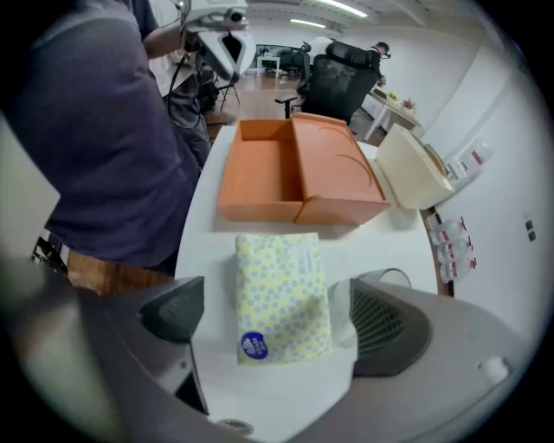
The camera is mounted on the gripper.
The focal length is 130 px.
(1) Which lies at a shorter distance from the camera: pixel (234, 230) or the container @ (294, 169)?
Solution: Pixel (234, 230)
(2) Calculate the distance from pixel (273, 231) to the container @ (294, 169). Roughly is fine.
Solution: 14 centimeters
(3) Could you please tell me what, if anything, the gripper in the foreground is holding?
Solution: Nothing is clearly held.
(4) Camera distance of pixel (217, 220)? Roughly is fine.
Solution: 21 centimeters
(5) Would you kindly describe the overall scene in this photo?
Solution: A fisheye view shows a white table in a bright indoor room, with an open orange box and a pale yellow patterned pack on it. A person in dark clothing stands at the left, and a black office chair is behind the table. Gripper jaws frame the bottom of the view, and another person can be seen in the background.
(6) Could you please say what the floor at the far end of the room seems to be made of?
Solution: The floor looks like wood or a wood-effect material.
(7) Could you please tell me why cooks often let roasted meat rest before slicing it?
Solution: Resting helps the meat hold on to more of its juices when it is cut.
